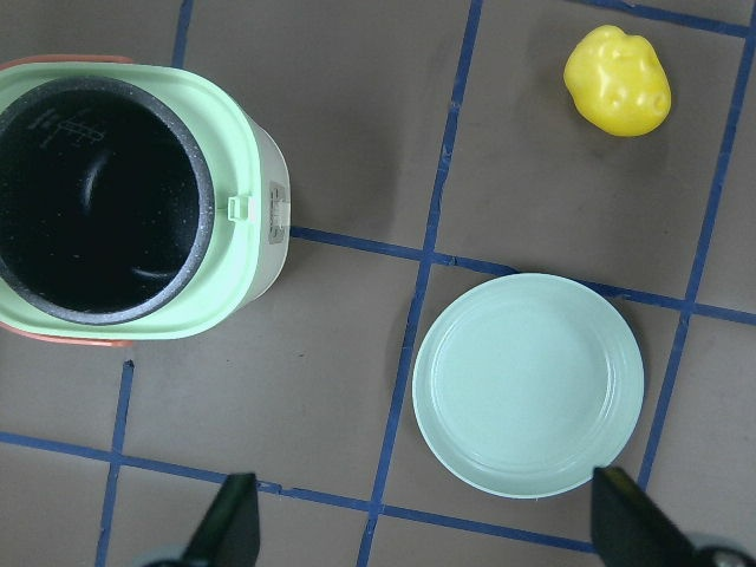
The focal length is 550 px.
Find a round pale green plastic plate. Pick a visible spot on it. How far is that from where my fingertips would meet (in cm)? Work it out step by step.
Where the fingertips would meet: at (421, 485), depth ≈ 16.0 cm
Round pale green plastic plate: at (528, 378), depth ≈ 49.1 cm
Forward = object depth - fingertip depth = 49.1 - 16.0 = 33.1 cm
Right of the fingertips ≈ 11.8 cm
Down from the fingertips ≈ 2.9 cm
Distance = √(forward² + right² + down²) = √(33.1² + 11.8² + 2.9²) = 35.3 cm
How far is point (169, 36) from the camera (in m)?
0.472
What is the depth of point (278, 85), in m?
0.475
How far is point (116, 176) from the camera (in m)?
0.419
